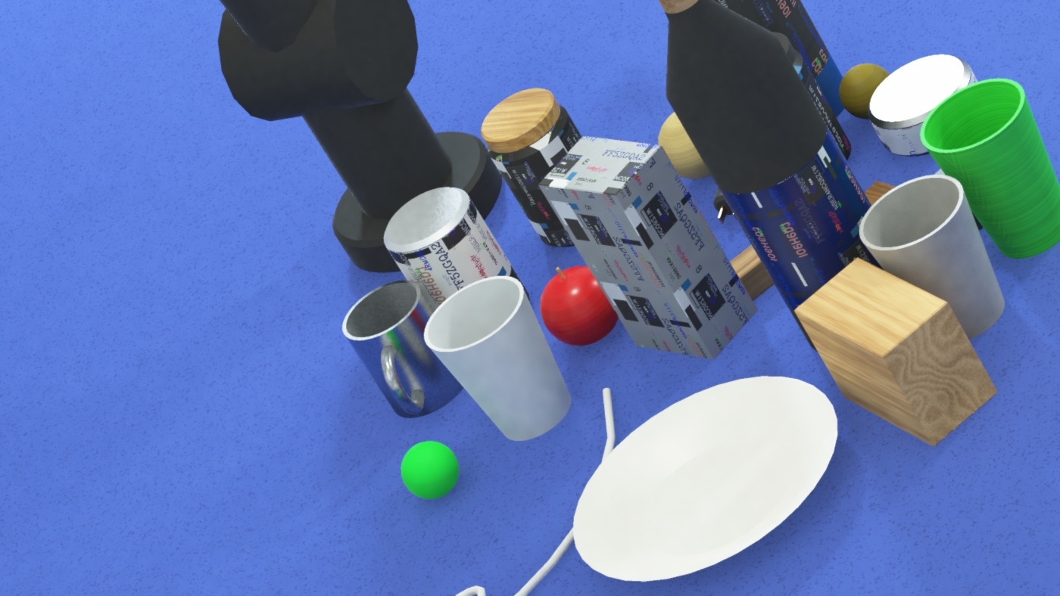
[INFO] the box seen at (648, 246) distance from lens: 3.20 m
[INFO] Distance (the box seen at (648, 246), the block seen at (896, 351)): 0.27 m
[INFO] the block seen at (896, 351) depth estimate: 3.00 m
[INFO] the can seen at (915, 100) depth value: 3.33 m
